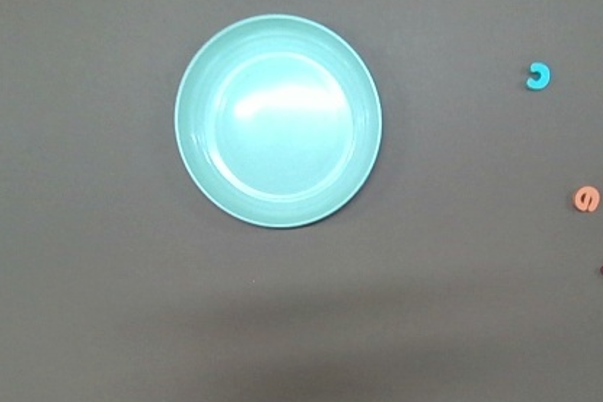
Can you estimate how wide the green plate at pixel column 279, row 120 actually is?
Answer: ~7.9 inches
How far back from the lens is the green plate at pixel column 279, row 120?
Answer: ~21.7 inches
